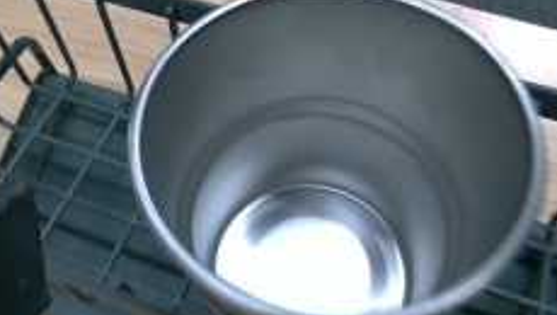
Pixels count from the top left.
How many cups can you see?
There is one cup.
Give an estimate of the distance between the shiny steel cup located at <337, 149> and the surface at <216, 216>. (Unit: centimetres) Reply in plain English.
Around 4.2 centimetres, point to point.
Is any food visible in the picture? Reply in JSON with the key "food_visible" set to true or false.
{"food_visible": false}
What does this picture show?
A shiny metal cup, seen from above, sits in a dark wire rack on a light wood-coloured surface.
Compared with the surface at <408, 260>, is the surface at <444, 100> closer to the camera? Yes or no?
Yes
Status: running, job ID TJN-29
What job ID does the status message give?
TJN-29
